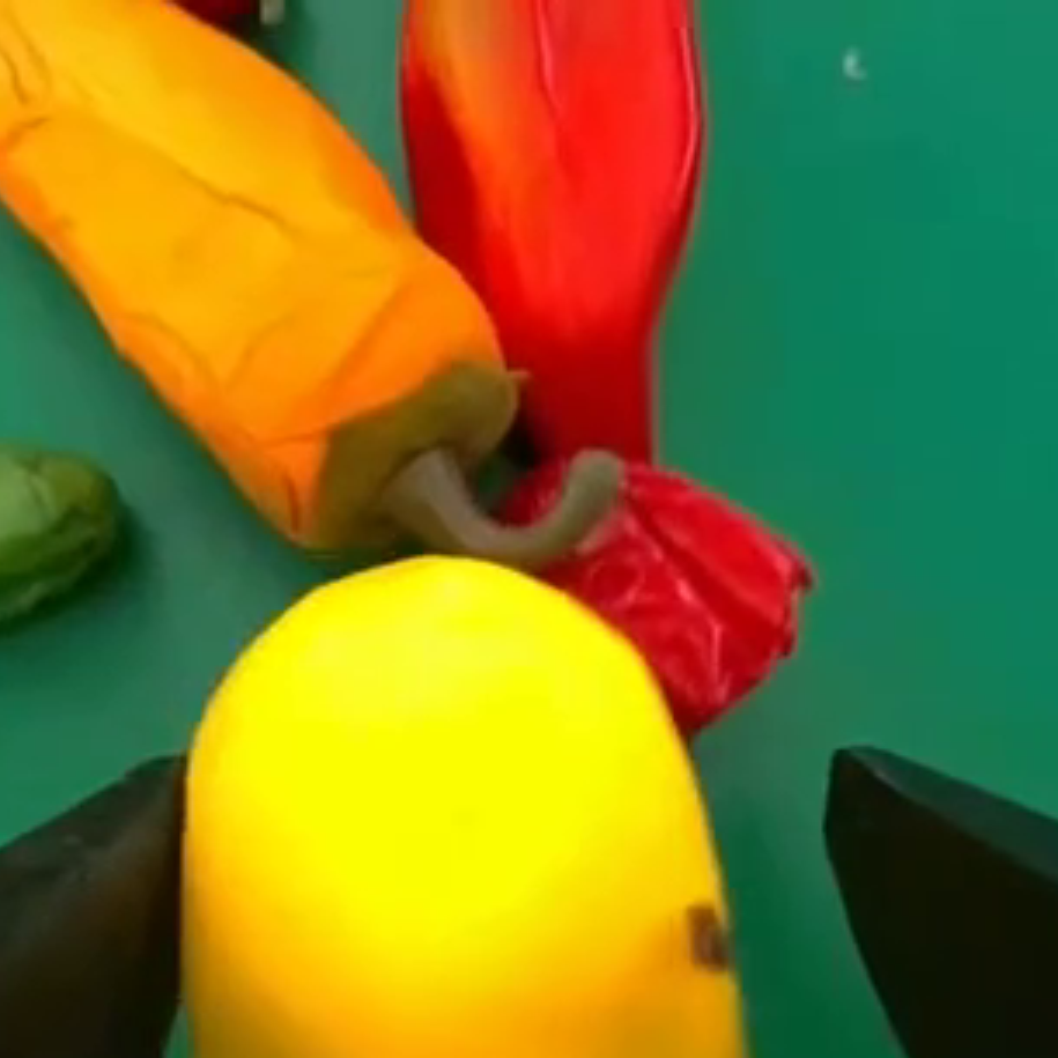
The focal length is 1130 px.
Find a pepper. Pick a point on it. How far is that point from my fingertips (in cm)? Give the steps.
Where the fingertips would meet: at (501, 817), depth ≈ 10.9 cm
Pepper: at (182, 175), depth ≈ 11.8 cm
Forward = object depth − fingertip depth = 11.8 − 10.9 = 0.9 cm
Right of the fingertips ≈ -3.3 cm
Down from the fingertips ≈ -6.6 cm
Straight-line distance = √(forward² + right² + down²) = √(0.9² + (-3.3)² + (-6.6)²) = 7.4 cm
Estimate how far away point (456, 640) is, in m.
0.092
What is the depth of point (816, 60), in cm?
15.9
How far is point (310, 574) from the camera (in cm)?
14.0
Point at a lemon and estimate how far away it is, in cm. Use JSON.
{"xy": [470, 1004], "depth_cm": 7.9}
